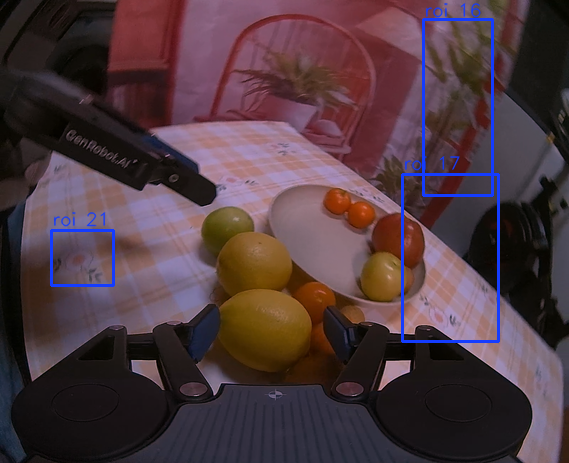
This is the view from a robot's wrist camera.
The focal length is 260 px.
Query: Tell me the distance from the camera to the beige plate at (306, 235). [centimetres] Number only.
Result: 30.1
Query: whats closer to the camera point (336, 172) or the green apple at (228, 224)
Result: green apple at (228, 224)
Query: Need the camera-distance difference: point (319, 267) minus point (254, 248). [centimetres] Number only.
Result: 7.2
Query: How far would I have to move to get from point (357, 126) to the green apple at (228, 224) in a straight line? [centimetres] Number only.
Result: 64.6
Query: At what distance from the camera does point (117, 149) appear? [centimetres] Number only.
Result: 9.5
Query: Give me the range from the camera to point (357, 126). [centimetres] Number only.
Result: 69.5
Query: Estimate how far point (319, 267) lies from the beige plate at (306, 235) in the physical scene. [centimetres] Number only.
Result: 4.8
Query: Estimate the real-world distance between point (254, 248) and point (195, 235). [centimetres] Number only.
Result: 9.5
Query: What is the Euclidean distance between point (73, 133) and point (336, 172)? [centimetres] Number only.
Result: 45.4
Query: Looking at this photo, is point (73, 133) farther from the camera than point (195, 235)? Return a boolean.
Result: false
